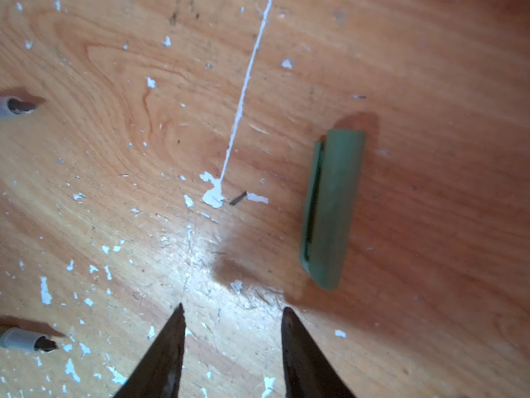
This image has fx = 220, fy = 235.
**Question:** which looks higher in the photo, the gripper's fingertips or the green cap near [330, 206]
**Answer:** In the photo, the green cap near [330, 206] appears higher than the gripper's fingertips.

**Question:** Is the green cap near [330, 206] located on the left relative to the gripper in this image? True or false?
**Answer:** false

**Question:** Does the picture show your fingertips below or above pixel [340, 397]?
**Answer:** The fingertips appear above pixel [340, 397] in the picture.

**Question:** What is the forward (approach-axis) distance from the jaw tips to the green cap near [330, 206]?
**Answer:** Still 1.2 centimetres.

